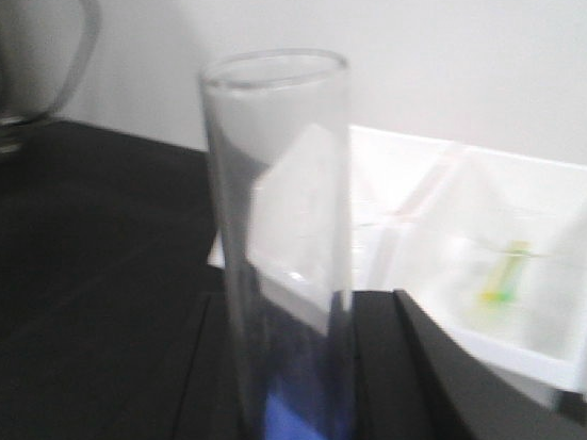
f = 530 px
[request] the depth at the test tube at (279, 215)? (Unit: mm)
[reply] 88 millimeters
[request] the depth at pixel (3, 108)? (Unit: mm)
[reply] 869 millimeters
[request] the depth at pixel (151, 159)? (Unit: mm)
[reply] 868 millimeters
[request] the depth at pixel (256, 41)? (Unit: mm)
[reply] 698 millimeters
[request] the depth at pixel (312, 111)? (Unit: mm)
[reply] 88 millimeters
